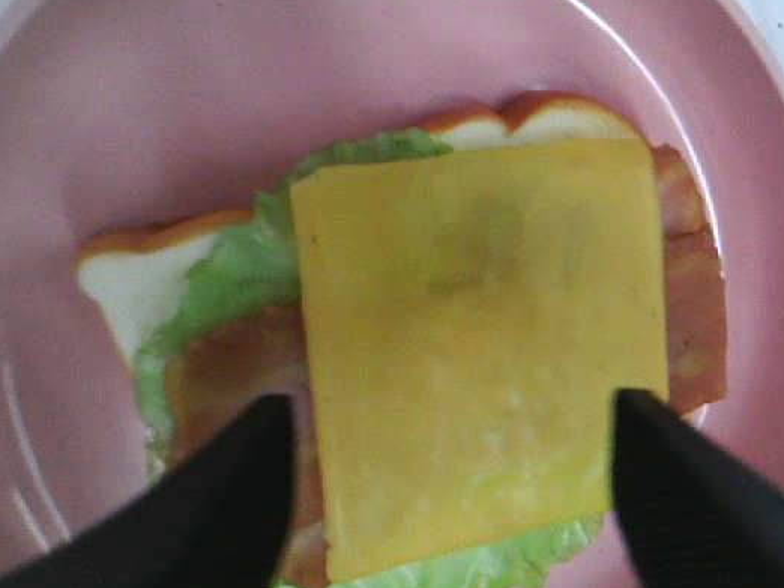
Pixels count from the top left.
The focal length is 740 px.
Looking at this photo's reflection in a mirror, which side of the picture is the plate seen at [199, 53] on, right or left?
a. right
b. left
a
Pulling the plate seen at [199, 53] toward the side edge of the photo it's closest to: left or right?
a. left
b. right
a
